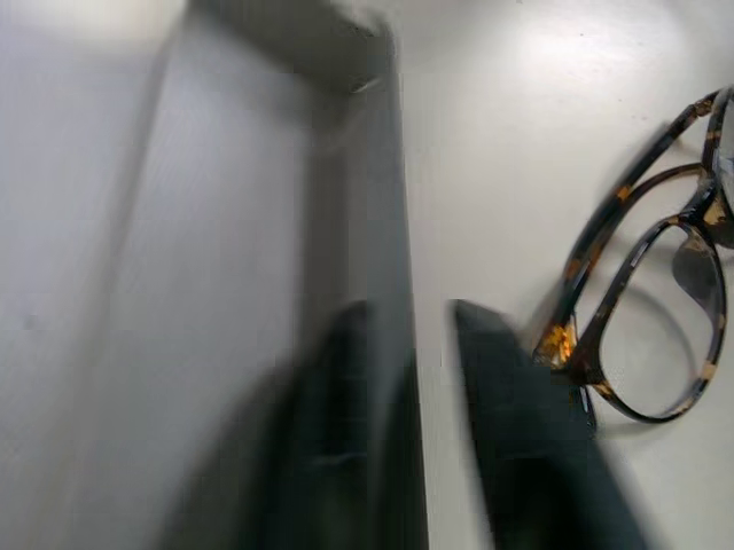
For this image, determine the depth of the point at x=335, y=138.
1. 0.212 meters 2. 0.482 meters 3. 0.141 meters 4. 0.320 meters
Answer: 3.
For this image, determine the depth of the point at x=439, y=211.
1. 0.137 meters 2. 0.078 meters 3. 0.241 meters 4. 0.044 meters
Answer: 1.
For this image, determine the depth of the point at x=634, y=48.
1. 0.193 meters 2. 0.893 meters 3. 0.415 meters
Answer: 1.
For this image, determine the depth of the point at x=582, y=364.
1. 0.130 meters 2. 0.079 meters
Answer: 1.
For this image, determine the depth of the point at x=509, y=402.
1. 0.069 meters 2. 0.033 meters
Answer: 1.
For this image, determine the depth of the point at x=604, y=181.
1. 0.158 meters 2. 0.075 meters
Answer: 1.
